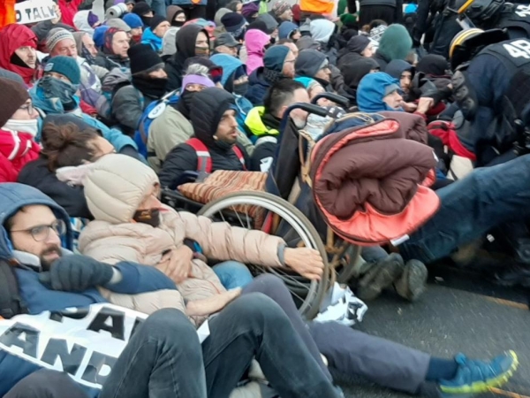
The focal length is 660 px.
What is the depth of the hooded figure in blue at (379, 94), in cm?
483.6
